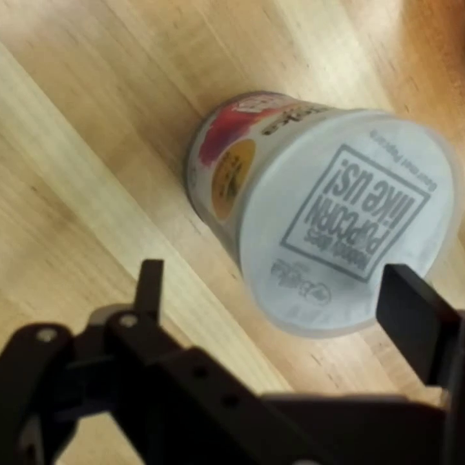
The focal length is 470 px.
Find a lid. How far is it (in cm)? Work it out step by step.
Position in the image: (356, 194)
Edges: (254, 298), (438, 135)
Apparent size = sqrt((438 - 254)^2 + (298 - 135)^2) = 246 px
Real size ≈ 7.8 cm
Depth = focal length * real size / apparent size = 470 * 7.8 / 246 = 14.9 cm
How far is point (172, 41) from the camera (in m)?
0.209
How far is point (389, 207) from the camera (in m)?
0.157
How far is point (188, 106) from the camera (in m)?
0.220
